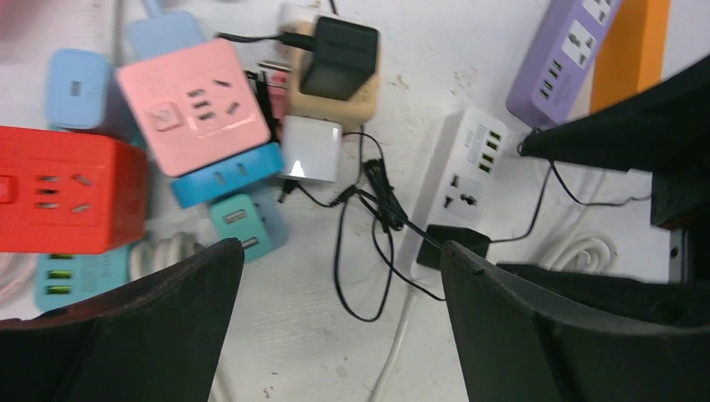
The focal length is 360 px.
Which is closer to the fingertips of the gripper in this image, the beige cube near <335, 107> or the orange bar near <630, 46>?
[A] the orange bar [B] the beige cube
B
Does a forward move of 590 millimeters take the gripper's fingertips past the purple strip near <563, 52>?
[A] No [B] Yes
B
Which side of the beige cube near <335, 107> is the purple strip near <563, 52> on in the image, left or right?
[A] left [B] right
B
